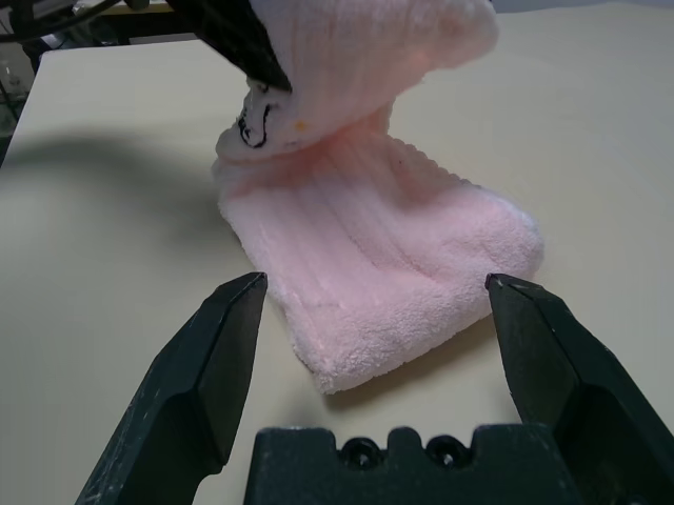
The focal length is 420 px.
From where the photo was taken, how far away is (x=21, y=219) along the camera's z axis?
23.6 centimetres

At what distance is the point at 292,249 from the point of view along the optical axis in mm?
193

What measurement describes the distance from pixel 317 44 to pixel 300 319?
0.367 ft

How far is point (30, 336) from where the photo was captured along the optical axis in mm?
168

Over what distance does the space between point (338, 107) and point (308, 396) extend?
0.13 metres

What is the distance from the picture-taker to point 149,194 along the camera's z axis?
0.26 metres

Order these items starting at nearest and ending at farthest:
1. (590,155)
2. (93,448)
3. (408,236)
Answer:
1. (93,448)
2. (408,236)
3. (590,155)

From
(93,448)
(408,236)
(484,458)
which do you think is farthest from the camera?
(408,236)

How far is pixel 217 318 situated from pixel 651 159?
0.36 meters

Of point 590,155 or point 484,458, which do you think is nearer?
point 484,458

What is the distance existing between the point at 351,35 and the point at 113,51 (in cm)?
54.8

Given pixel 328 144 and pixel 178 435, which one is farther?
pixel 328 144

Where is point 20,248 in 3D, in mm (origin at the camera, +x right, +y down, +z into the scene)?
(-165, -1, 215)

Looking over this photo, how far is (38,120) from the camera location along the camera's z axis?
36.3cm

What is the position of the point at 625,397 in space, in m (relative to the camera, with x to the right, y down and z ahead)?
(0.051, 0.026, 0.073)

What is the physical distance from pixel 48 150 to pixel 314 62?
249 mm

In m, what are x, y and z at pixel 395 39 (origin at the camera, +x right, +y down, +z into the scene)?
(0.024, -0.086, 0.168)

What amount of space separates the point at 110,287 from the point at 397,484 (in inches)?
6.96

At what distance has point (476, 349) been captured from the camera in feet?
0.55

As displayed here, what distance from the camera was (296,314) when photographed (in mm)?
161

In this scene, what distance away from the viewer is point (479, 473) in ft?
0.19

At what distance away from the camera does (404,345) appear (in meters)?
0.15

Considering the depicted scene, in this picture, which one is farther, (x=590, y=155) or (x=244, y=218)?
(x=590, y=155)
